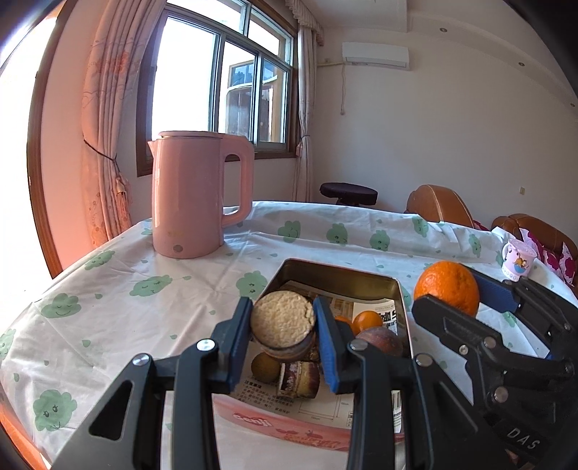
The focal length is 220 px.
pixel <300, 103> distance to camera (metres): 1.975
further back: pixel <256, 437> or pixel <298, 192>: pixel <298, 192>
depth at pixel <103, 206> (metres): 0.636
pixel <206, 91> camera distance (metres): 1.141
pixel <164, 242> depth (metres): 0.346
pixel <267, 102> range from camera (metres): 1.820
